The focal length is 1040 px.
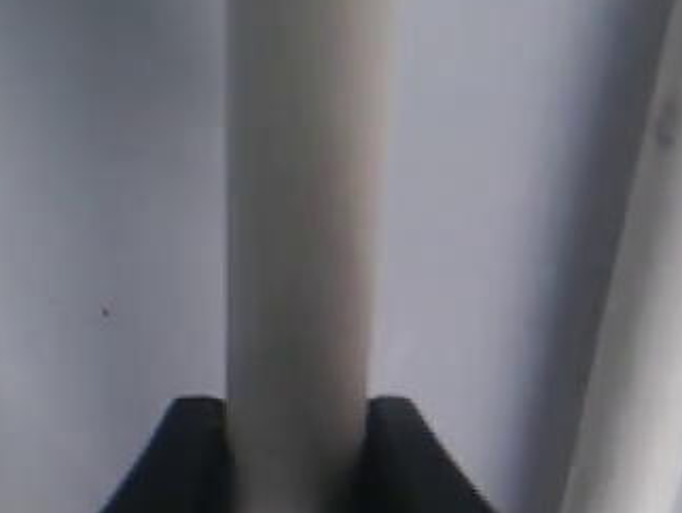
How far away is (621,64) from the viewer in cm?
13.4

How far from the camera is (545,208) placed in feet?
0.465

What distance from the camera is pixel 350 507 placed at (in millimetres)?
103

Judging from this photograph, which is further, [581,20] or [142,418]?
[142,418]

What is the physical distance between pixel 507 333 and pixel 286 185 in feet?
0.152

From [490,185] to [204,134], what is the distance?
0.039 meters

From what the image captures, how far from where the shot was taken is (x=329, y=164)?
0.389 feet

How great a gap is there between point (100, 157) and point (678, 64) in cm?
7.8

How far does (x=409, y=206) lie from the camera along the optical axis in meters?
0.143

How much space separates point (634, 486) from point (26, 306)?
0.297ft

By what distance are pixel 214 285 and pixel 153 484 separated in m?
0.057

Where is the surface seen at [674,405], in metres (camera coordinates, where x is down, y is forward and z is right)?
(0.020, 0.147, 0.045)

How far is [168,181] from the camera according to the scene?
0.476ft

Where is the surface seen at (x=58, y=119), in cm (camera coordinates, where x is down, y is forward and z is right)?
(-1.9, 14.3, -3.9)

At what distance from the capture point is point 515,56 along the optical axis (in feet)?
0.442

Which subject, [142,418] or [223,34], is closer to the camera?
[223,34]

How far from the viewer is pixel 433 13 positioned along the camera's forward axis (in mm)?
134

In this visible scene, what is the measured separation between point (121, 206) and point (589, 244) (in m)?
0.065

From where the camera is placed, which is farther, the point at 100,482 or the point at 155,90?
the point at 100,482

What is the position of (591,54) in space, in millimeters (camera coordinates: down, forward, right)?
(-26, 134, 32)

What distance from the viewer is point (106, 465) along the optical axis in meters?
0.162
